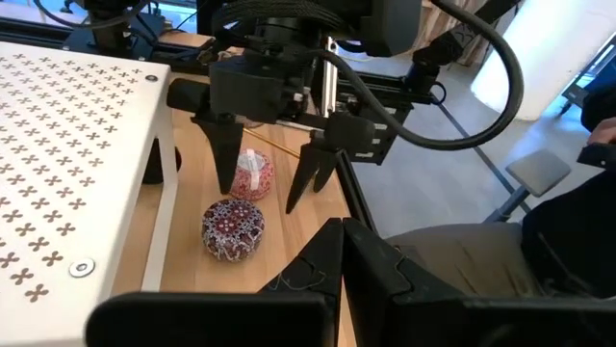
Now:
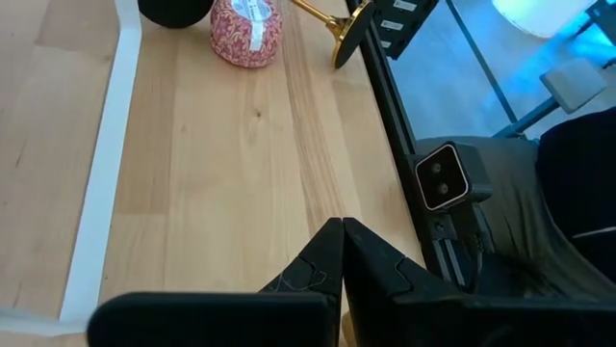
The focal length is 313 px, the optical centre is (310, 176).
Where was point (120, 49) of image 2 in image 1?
[162, 197]
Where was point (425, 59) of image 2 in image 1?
[421, 151]
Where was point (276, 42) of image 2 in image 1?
[269, 182]
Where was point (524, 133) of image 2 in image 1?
[510, 215]
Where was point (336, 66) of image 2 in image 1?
[315, 191]
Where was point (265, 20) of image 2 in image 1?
[260, 169]
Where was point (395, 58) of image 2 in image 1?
[379, 164]
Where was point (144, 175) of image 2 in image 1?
[176, 288]
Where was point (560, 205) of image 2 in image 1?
[550, 284]
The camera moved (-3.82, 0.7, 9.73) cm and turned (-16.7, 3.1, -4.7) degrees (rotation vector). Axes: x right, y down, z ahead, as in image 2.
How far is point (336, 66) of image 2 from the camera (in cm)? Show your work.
Same point in image 1: (315, 191)
Lens distortion: small
Corrected for the turn = (315, 191) rotated by (16.7, -3.1, 4.7) degrees = (300, 98)
Shift in x = 300 - 336 = -36 px
Pixels from centre = 300 - 310 = -10 px
Depth = (focal length * move right - pixels from centre * move ahead) / shift = (313 * (-3.82) - (-10) * 9.73) / (-36) = (-1195.66 - (-97.3)) / (-36) = -1098.36 / (-36) = 30.5 cm
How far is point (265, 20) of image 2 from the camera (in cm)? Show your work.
Same point in image 1: (260, 169)
Lens distortion: small
Corrected for the turn = (260, 169) rotated by (16.7, -3.1, 4.7) degrees = (244, 69)
Shift in y = 69 - 20 = 49 px
Pixels from centre = 69 - 176 = -107 px
Depth = (focal length * move down - pixels from centre * move ahead) / shift = (313 * 0.7 - (-107) * 9.73) / 49 = (219.1 - (-1041.11)) / 49 = 1260.21 / 49 = 25.7 cm
